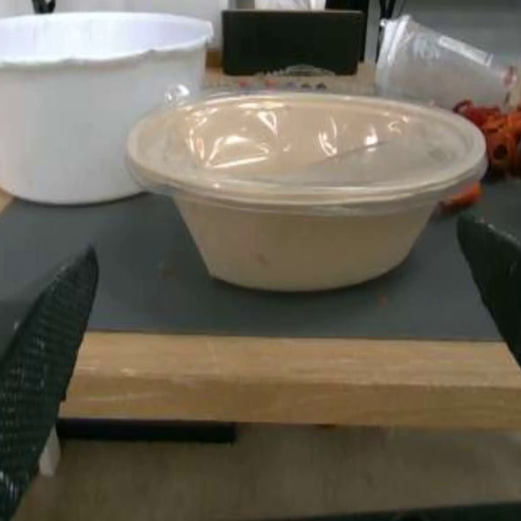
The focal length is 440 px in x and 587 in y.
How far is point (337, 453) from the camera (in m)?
1.12
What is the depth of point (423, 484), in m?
1.06
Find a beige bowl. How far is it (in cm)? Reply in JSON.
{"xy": [302, 191], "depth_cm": 18.9}
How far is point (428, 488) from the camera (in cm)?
105.0
